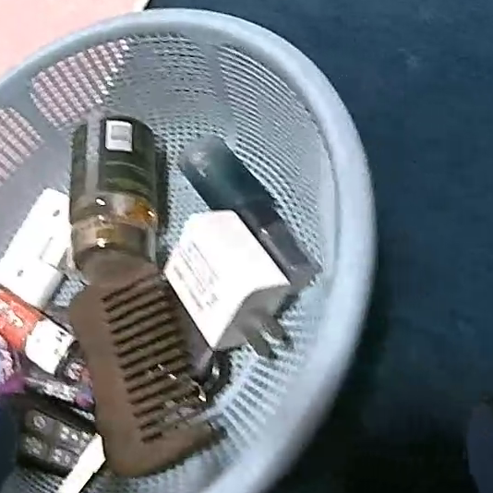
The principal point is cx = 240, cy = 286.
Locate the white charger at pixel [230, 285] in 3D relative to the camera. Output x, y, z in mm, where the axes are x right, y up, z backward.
-1, -11, -225
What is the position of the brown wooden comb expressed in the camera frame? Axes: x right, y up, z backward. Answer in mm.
-47, -27, -249
